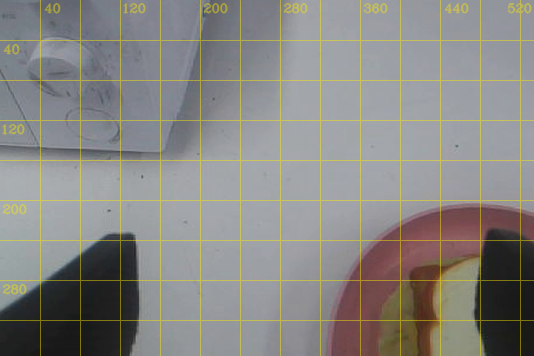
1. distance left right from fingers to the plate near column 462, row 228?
4 inches right
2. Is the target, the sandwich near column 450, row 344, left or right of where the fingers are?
Right
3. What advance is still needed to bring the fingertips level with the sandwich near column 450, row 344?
6 inches
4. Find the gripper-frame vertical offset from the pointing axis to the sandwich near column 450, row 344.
6 inches down
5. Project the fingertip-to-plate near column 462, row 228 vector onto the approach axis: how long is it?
9 inches
